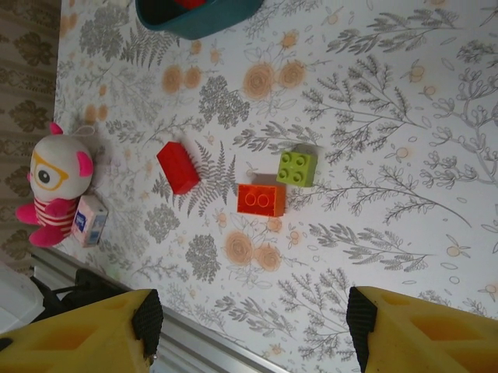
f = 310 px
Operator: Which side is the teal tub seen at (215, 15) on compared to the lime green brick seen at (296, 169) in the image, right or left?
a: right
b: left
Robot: b
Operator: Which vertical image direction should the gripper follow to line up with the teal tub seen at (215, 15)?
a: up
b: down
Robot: a
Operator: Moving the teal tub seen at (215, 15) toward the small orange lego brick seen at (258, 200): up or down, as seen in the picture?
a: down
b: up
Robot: a
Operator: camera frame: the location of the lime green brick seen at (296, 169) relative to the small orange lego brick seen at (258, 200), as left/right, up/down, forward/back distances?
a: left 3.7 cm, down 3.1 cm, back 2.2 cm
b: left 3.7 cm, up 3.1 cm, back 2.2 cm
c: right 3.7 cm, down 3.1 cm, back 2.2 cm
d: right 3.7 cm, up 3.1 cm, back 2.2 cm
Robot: d
